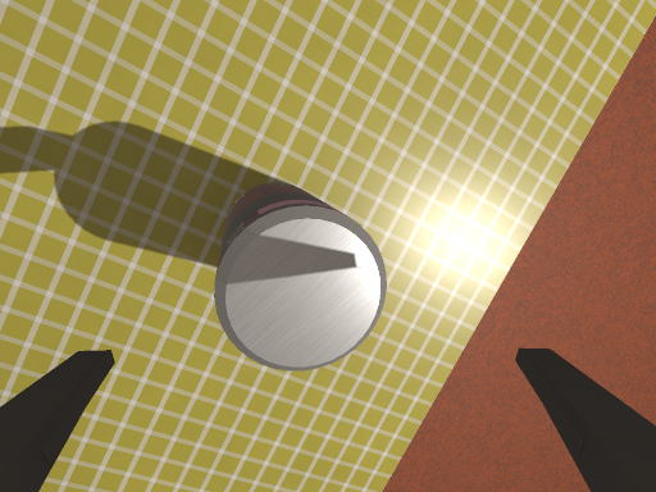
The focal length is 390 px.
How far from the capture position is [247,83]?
0.777ft

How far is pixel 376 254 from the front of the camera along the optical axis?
14.9cm

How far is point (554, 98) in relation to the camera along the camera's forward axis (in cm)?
28.3

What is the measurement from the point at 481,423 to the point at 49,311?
1448mm

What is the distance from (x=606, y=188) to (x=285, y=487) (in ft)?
4.518

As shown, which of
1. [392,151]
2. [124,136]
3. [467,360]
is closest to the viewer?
[124,136]

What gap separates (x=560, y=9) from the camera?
269mm

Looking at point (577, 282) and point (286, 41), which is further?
point (577, 282)

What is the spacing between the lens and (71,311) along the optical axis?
245 mm

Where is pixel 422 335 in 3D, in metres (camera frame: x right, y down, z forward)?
(0.073, 0.069, 0.304)

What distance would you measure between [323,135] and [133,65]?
115mm

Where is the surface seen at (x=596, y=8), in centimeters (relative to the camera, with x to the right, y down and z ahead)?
(18.7, -16.6, 27.4)

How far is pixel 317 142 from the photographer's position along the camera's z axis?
0.254m

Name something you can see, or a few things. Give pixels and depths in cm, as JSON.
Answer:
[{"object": "can", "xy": [296, 279], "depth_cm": 14.3}]

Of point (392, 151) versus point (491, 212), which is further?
point (491, 212)

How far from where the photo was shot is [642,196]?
1.297 m

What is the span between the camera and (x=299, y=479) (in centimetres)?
31.0

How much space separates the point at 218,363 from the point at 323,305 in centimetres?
15.8
